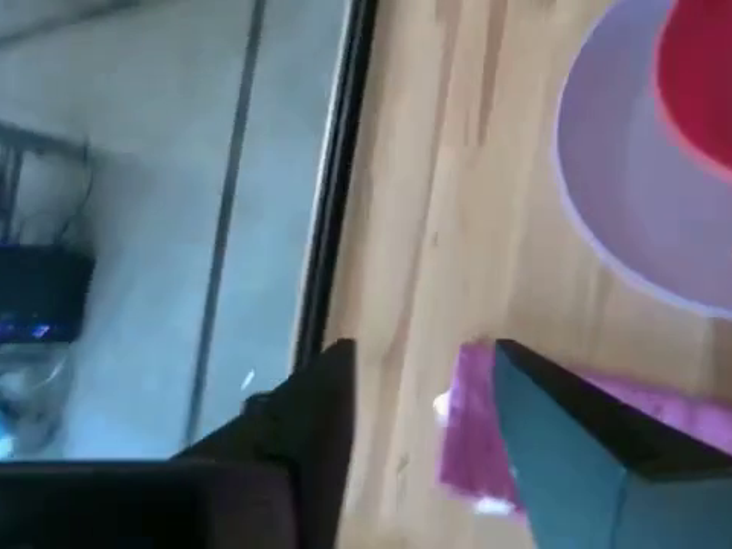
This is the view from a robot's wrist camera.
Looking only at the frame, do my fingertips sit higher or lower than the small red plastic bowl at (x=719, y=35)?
lower
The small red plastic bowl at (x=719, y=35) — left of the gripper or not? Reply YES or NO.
NO
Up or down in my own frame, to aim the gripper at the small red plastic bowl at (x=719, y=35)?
up
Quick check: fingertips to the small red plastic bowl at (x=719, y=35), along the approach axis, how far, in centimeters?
23.1
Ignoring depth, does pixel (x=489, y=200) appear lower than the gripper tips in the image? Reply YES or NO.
NO
